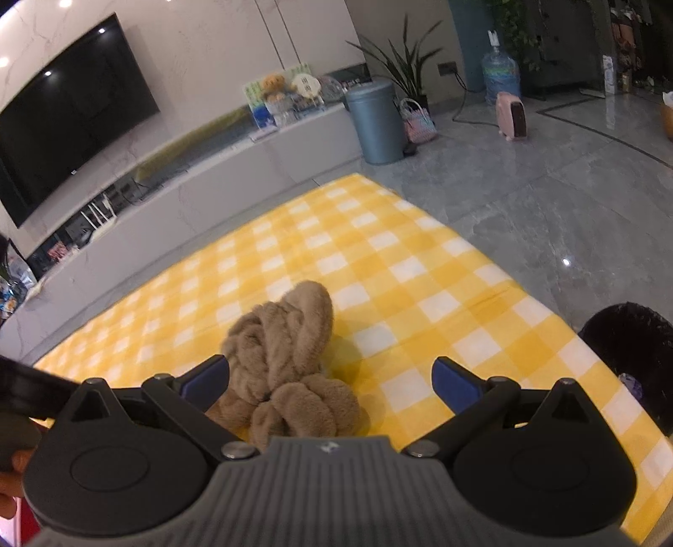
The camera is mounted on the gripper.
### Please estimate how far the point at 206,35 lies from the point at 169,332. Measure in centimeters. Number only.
167

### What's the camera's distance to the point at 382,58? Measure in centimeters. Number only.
153

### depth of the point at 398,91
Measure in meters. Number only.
1.58

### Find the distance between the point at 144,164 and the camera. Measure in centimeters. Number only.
146

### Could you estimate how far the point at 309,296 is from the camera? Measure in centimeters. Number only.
20

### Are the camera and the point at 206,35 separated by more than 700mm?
Yes.

